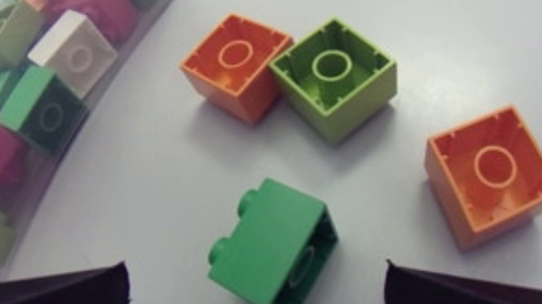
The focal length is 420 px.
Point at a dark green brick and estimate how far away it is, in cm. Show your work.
Location: (273, 243)
Edge pixels: (243, 301), (302, 194)
Span in pixels = √((302 − 243)² + (301 − 194)²) = 122 px
True span ≈ 3.1 cm
Distance = focal length × true span ÷ span in pixels = 420 × 3.1 ÷ 122 = 10.7 cm
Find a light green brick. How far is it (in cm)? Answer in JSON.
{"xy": [333, 76], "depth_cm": 14.6}
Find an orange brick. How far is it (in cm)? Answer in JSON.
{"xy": [234, 62], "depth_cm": 15.8}
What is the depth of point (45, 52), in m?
0.154
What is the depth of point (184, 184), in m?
0.159
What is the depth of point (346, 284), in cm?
12.6
